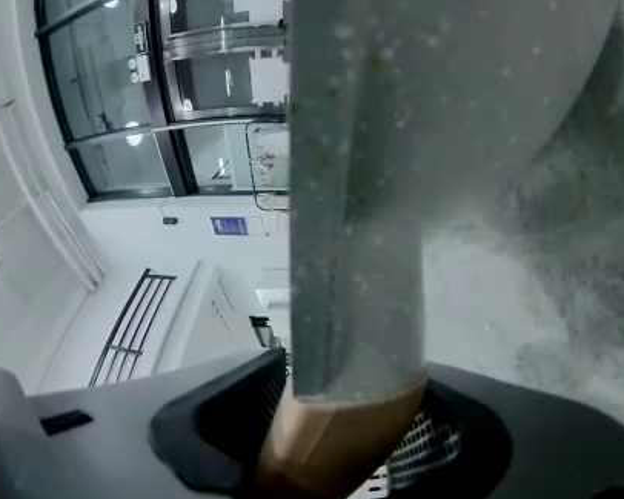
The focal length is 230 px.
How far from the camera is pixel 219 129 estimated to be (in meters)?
2.362

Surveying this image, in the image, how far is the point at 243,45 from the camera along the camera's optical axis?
67.79 inches

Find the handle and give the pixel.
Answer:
(314,456)

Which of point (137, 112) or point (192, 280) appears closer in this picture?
point (137, 112)

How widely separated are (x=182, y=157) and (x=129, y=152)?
843 mm

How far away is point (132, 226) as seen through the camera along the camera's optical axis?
290.3cm

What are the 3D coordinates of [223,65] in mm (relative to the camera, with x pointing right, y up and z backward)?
(-899, 1799, -1854)

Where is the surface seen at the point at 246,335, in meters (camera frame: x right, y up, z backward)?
(-1.440, -1.882, -4.869)

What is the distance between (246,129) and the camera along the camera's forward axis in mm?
2277

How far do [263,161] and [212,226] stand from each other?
1.143 meters

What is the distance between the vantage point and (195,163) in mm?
2652

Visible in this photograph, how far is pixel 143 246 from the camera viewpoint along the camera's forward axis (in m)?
3.140

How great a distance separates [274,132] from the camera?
1965mm

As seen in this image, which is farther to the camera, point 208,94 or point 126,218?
point 126,218

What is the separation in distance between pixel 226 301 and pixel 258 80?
337.5 cm

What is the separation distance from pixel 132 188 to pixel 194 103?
5.534 ft

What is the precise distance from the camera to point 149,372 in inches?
84.91
